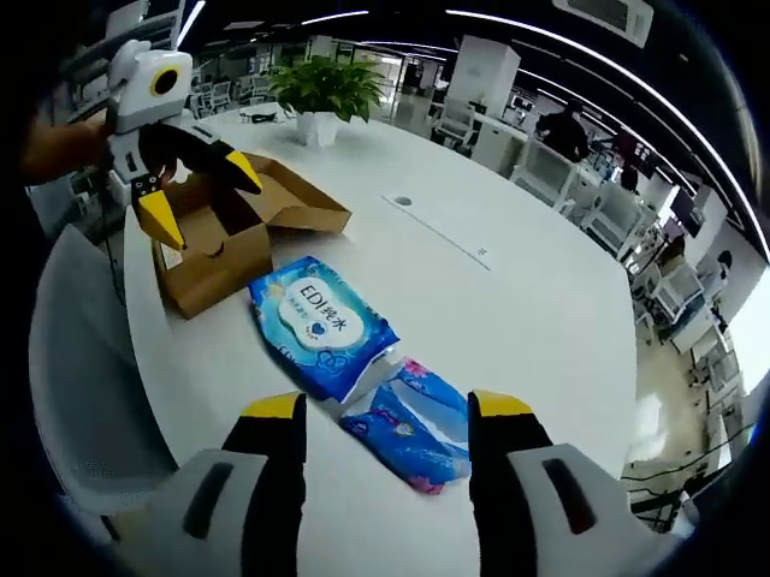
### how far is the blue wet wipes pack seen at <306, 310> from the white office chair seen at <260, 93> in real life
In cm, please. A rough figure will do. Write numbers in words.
Six hundred sixty-one centimetres.

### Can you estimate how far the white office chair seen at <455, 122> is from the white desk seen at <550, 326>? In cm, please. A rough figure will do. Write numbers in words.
Three hundred twenty-eight centimetres.

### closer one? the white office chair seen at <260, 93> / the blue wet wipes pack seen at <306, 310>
The blue wet wipes pack.

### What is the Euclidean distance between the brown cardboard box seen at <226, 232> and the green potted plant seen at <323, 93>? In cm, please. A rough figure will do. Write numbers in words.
Fifty-three centimetres.

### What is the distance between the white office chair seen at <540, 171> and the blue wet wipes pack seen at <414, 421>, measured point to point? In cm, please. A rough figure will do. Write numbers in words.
Two hundred four centimetres.

